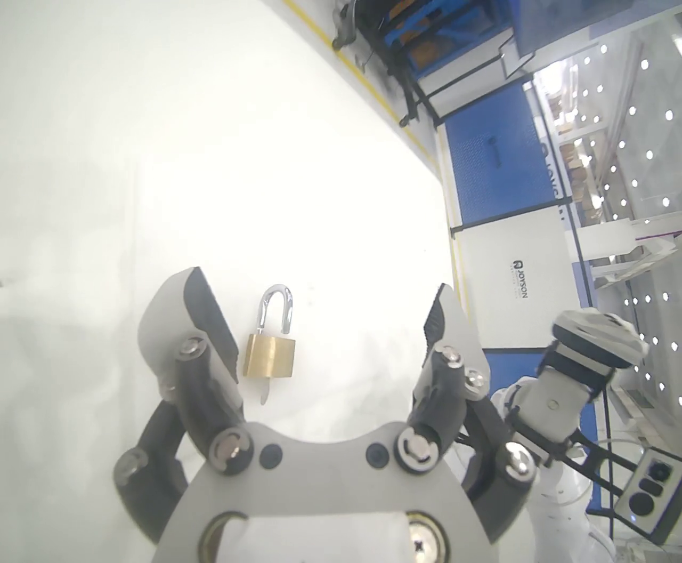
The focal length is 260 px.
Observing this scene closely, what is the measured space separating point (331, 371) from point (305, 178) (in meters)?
0.221

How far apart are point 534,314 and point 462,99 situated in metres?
2.650

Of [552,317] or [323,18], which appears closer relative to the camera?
[323,18]

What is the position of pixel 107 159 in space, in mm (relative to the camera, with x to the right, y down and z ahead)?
(-143, -79, 154)

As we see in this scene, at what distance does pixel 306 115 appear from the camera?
1.012 ft

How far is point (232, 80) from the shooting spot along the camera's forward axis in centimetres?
23.5

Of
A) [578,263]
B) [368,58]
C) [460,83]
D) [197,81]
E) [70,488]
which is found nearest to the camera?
[70,488]

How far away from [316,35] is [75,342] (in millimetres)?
2226

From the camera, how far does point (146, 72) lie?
177 millimetres

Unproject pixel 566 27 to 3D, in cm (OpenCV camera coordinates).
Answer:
(184.7, -199.1, 169.3)

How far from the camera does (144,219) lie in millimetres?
166

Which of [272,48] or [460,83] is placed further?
[460,83]

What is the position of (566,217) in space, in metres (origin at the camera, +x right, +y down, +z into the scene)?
(2.305, -0.626, 2.359)

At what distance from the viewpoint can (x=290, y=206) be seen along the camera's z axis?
0.267m

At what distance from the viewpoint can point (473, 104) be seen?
2979mm

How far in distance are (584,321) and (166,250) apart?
1.031ft

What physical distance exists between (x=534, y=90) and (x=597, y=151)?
1050 millimetres

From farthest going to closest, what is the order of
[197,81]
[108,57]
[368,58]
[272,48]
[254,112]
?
[368,58] > [272,48] > [254,112] > [197,81] > [108,57]

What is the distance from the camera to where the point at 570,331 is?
0.627ft

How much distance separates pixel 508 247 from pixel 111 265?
3.263 meters

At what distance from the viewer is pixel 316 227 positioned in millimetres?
294

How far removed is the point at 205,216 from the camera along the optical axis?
0.649 feet

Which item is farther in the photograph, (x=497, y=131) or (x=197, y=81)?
(x=497, y=131)
